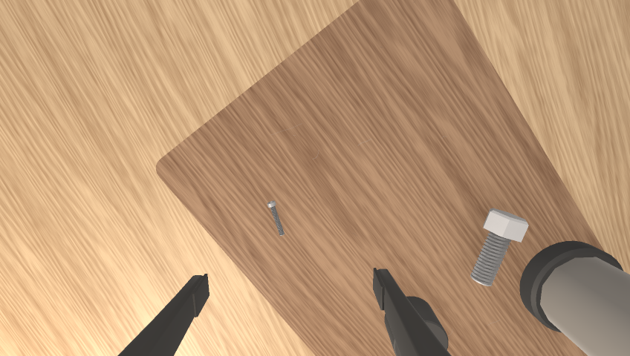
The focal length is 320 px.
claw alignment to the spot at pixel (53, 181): Left by 22.8 centimetres and up by 1.5 centimetres.
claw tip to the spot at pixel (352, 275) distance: 18.7 centimetres.
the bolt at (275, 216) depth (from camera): 30.1 centimetres.
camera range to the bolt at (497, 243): 29.1 centimetres.
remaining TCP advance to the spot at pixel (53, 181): 16.2 centimetres.
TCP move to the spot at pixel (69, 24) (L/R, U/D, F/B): Left by 19.2 centimetres, up by 15.1 centimetres and forward by 15.9 centimetres.
